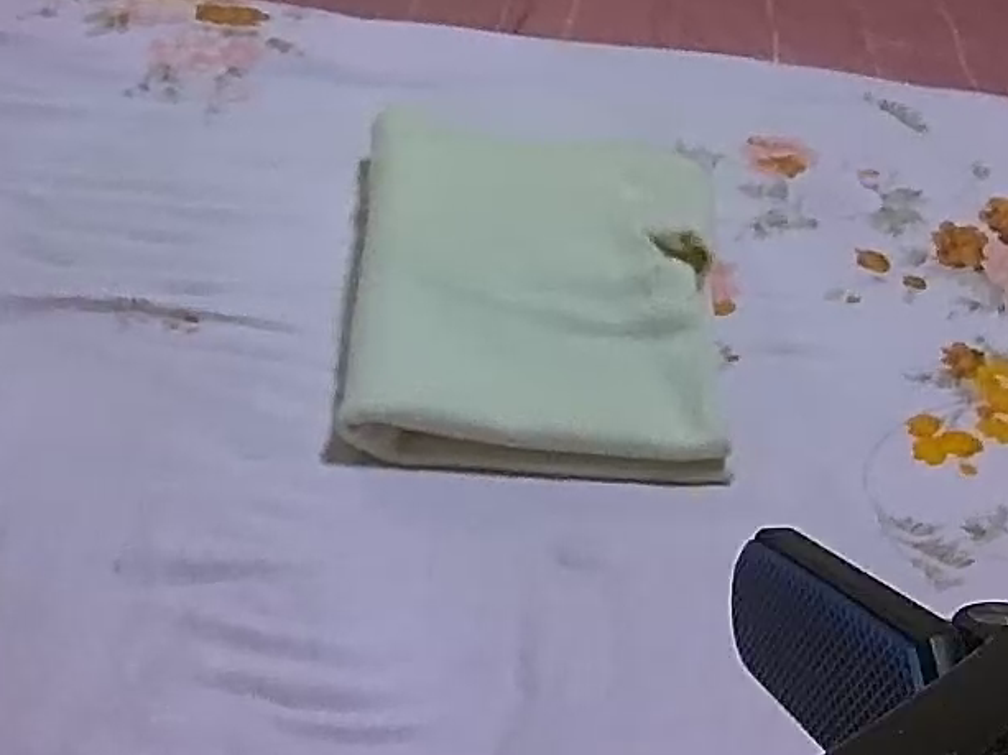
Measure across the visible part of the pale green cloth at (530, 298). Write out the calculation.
Actual size ≈ 18.8 cm
Opposite edges: (349, 282), (712, 315)
Apparent size = sqrt((712 - 349)^2 + (315 - 282)^2) = 364 px
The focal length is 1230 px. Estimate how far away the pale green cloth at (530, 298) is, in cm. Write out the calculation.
Distance = focal length * actual size / apparent size = 1230 * 18.8 / 364 = 63.5 cm
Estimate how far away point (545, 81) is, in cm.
89.0
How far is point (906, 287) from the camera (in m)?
0.666
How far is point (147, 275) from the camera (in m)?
0.681
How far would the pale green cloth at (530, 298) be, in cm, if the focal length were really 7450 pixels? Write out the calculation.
Distance = focal length * actual size / apparent size = 7450 * 18.8 / 364 = 384.8 cm
